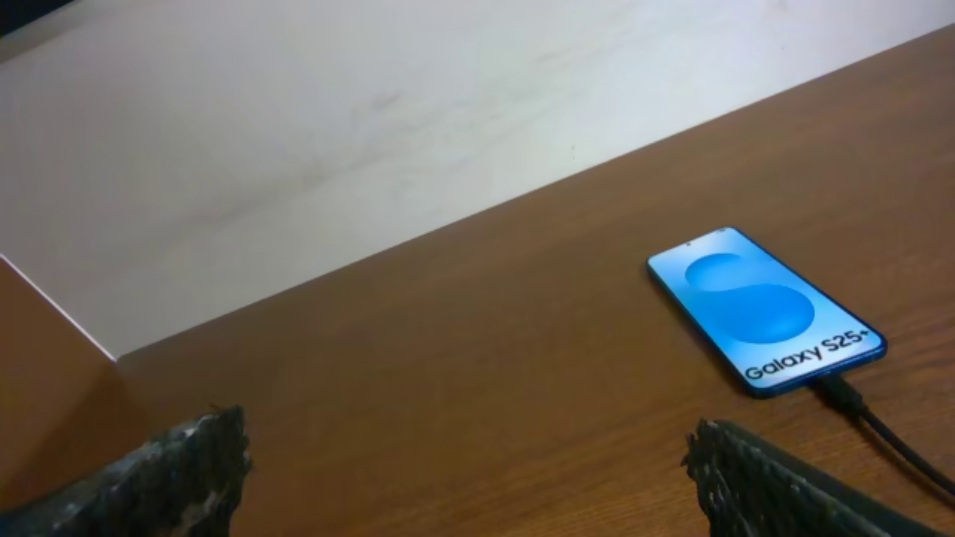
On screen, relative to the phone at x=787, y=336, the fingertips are lower.
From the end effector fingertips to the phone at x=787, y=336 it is 265 millimetres.
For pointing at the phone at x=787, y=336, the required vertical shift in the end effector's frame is down.
